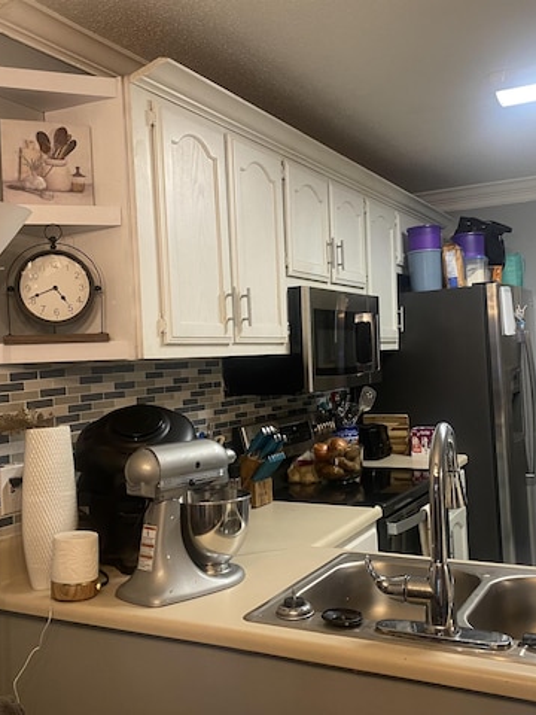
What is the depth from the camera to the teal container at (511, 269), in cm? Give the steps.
Opposite edges: (514, 252), (512, 286)
Real size across the line of sight ~ 18.1 cm
Apparent size = sqrt((514 - 512)**2 + (286 - 252)**2) = 34 px
Focal length ~ 730 px
Depth = focal length * real size / apparent size = 730 * 18.1 / 34 = 388.6 cm
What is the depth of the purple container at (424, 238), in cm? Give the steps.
Opposite edges: (406, 238), (442, 238)
Real size across the line of sight ~ 17.4 cm
Apparent size = 442 - 406 = 36 px
Depth = focal length * real size / apparent size = 730 * 17.4 / 36 = 352.8 cm
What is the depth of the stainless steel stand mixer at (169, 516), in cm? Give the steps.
Opposite edges: (184, 441), (184, 601)
Real size across the line of sight ~ 34.9 cm
Apparent size = 601 - 441 = 160 px
Depth = focal length * real size / apparent size = 730 * 34.9 / 160 = 159.2 cm
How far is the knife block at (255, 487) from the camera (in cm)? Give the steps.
Opposite edges: (242, 456), (267, 504)
Real size across the line of sight ~ 18.9 cm
Apparent size = sqrt((267 - 242)**2 + (504 - 456)**2) = 54 px
Depth = focal length * real size / apparent size = 730 * 18.9 / 54 = 255.5 cm
